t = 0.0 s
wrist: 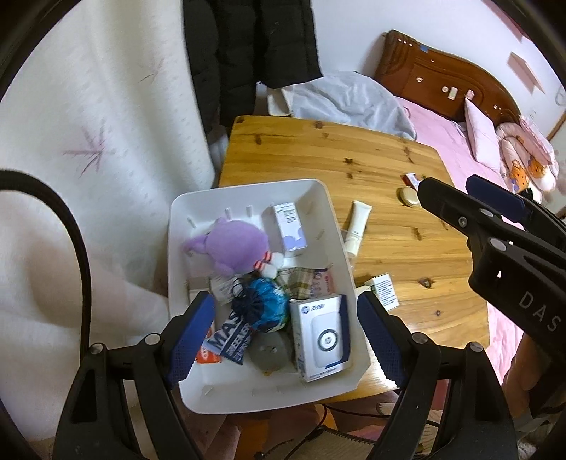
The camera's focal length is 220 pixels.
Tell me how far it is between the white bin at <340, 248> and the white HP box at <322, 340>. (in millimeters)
126 millimetres
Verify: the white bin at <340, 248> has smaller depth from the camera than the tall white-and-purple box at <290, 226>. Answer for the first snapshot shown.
yes
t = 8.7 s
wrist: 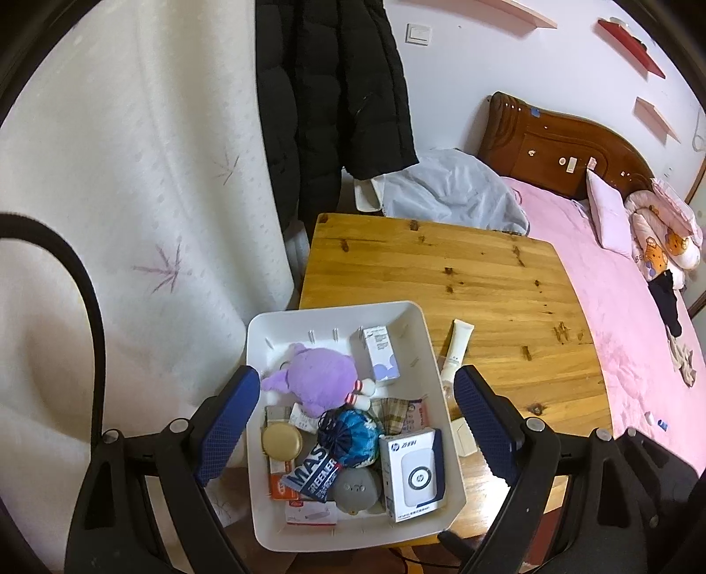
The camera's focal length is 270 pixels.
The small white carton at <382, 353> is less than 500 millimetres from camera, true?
yes
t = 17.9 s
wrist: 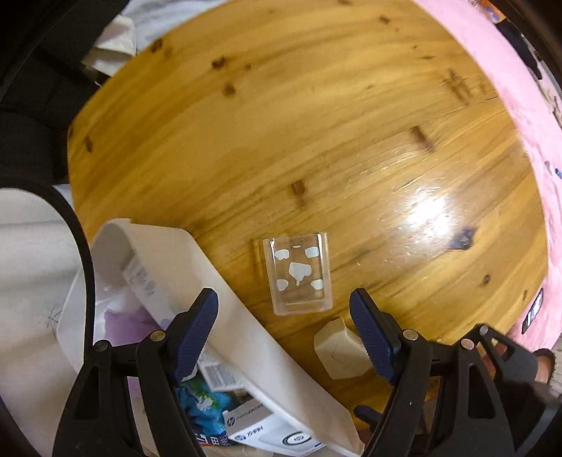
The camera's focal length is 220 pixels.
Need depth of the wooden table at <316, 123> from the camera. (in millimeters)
205 millimetres
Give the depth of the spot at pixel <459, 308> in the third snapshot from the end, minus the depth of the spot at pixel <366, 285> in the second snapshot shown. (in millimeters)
-176 millimetres
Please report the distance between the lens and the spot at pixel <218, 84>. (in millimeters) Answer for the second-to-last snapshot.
154 millimetres
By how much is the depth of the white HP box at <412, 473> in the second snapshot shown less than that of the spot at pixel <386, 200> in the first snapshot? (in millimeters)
166 millimetres
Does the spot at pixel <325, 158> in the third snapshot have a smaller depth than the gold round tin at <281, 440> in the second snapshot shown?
yes
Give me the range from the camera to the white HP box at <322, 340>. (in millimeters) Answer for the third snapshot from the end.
245 millimetres
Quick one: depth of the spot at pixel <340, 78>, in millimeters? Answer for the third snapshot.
209 millimetres
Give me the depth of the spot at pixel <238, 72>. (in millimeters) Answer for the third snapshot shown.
185 millimetres
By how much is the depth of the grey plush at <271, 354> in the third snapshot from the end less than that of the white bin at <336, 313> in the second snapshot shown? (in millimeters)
91 millimetres
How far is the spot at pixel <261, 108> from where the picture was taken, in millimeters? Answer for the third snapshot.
193 millimetres
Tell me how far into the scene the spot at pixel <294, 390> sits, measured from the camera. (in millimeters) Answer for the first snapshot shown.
241 millimetres
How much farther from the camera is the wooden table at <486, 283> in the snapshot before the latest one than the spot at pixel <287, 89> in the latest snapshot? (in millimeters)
303 millimetres
